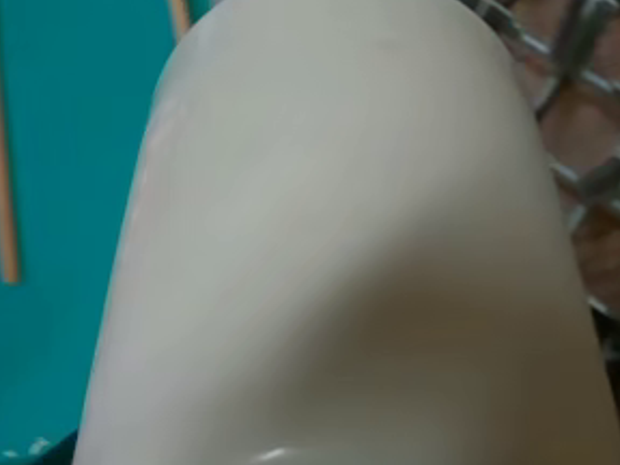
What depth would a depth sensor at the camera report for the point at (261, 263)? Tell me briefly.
It's roughly 7.0 centimetres from the lens.
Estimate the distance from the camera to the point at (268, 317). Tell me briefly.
I'd say 6.7 centimetres.
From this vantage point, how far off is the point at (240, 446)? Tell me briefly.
Looks like 6.1 centimetres.
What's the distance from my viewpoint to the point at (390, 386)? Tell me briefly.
6.2 centimetres or so.
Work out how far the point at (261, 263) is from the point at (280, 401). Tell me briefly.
roughly 1.4 centimetres
